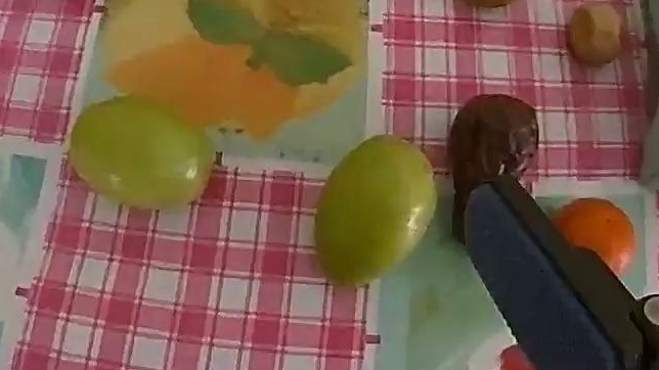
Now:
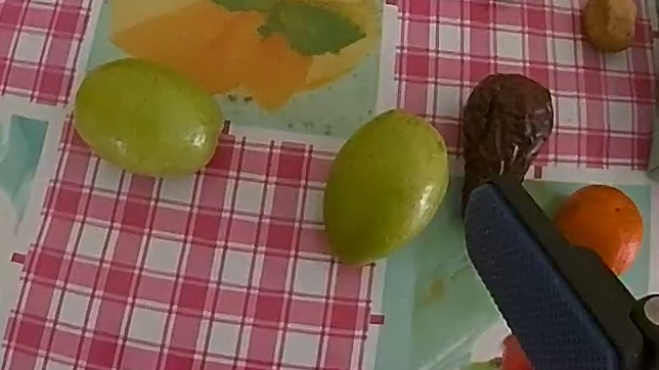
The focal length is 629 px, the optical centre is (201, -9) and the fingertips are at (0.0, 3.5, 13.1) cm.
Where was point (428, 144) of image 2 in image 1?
[415, 167]
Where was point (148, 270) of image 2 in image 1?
[148, 299]
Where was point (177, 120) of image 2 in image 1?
[170, 153]
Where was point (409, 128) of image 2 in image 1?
[397, 151]
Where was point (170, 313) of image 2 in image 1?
[170, 340]
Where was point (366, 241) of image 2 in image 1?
[359, 263]
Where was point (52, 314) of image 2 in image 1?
[56, 344]
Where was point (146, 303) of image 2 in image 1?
[147, 330]
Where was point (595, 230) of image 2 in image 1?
[591, 236]
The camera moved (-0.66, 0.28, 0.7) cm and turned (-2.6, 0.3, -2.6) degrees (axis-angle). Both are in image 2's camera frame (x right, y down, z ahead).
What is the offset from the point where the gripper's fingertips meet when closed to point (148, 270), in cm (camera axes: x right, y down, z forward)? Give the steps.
In image 1: (148, 299)
Lens distortion: too large to triangulate
Depth by eye ≈ 20.4 cm
Right of the camera ≈ -1.8 cm
Down from the camera ≈ 9.7 cm
Offset = (right, down, depth) - fingertips = (-1.8, 9.7, 20.4) - (0.0, 3.5, 13.1) = (-1.8, 6.2, 7.3) cm
Between the fingers? no
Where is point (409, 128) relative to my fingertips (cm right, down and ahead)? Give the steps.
In image 1: (397, 151)
Lens distortion: too large to triangulate
Depth by eye ≈ 19.1 cm
Right of the camera ≈ 6.7 cm
Down from the camera ≈ 4.4 cm
Offset = (right, down, depth) - fingertips = (6.7, 4.4, 19.1) - (0.0, 3.5, 13.1) = (6.7, 0.9, 6.0) cm
Between the fingers? no
